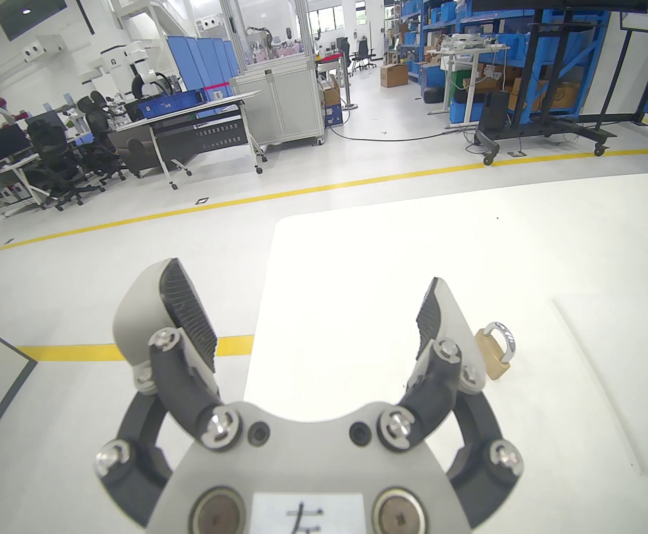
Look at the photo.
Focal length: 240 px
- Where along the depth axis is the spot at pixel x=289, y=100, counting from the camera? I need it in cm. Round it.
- About 271 cm.
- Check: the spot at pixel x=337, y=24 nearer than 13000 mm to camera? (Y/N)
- Y.
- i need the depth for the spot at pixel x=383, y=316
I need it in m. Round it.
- About 0.32 m.
